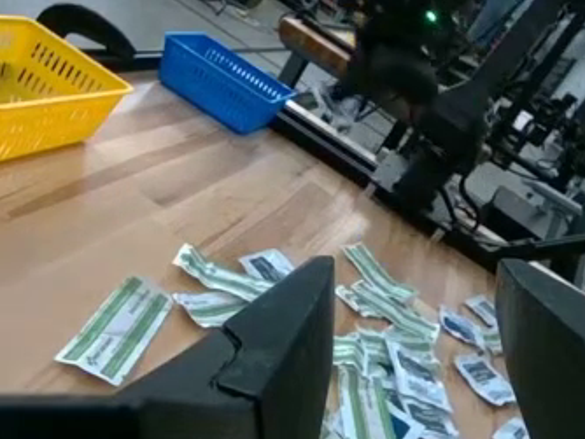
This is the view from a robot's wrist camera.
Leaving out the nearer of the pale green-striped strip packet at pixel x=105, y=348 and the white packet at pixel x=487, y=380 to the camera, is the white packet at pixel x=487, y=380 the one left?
yes

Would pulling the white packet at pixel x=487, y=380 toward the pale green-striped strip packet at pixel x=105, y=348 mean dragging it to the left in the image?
yes

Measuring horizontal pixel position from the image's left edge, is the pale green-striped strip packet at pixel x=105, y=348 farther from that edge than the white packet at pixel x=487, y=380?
no

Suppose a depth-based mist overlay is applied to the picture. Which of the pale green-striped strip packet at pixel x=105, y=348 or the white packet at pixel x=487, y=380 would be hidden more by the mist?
the white packet

